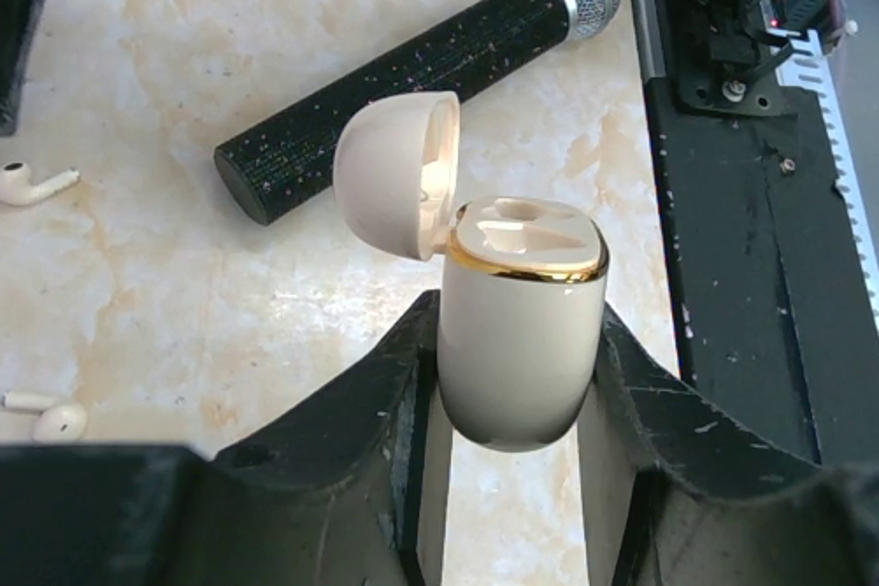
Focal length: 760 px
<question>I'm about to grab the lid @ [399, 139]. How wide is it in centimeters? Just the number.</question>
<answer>2.0</answer>
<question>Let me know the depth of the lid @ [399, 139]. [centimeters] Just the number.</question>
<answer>12.0</answer>
